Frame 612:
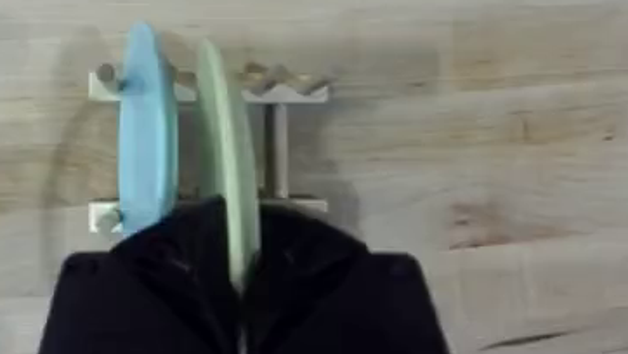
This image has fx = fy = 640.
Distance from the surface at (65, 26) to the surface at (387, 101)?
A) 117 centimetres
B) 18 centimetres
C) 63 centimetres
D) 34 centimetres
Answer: B)
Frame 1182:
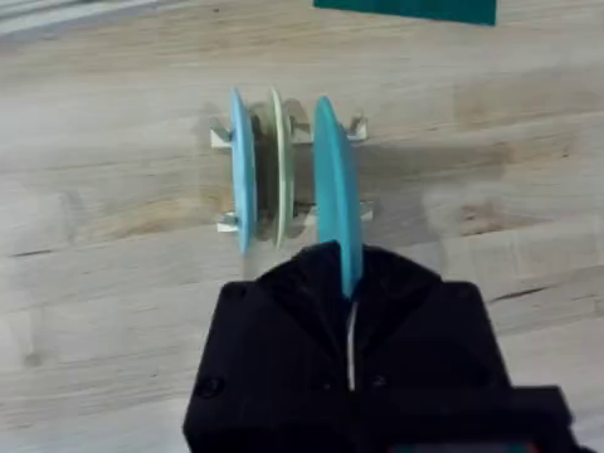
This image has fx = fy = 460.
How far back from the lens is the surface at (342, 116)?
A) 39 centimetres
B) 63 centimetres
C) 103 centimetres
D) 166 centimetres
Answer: A)
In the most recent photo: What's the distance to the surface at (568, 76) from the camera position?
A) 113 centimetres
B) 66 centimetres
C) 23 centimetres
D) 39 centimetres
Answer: D)
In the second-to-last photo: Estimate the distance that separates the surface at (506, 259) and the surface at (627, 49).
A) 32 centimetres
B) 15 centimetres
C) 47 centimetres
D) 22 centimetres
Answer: B)
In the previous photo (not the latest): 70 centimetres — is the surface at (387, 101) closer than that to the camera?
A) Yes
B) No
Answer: A)
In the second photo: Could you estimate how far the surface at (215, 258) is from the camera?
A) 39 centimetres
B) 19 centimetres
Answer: A)
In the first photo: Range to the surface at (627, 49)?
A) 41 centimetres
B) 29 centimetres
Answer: A)
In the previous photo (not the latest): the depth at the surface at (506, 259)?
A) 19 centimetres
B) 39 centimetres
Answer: B)
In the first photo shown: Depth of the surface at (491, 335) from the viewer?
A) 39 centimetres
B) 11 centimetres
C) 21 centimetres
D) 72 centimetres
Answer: A)
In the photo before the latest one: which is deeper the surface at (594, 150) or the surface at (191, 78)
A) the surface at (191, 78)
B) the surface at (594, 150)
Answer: B)
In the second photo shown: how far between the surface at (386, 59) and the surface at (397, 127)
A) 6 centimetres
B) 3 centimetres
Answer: A)
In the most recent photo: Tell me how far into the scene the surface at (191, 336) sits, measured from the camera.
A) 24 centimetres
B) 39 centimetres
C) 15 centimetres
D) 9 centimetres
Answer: B)
